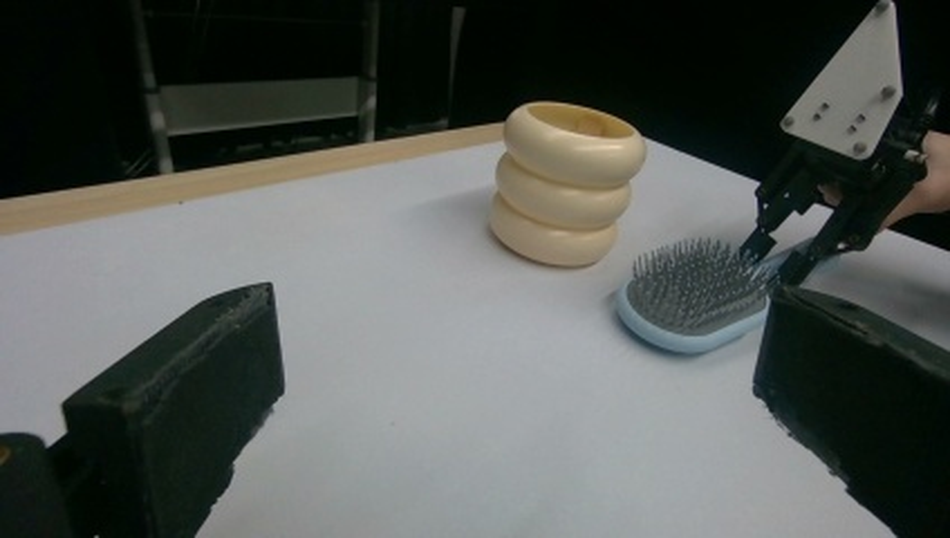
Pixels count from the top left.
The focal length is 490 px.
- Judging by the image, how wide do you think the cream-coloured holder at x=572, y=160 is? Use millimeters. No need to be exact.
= 98
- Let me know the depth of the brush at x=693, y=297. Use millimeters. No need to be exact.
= 313
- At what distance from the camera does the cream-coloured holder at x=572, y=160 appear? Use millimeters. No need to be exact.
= 315
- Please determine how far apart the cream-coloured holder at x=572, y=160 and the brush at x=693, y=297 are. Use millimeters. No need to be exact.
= 118
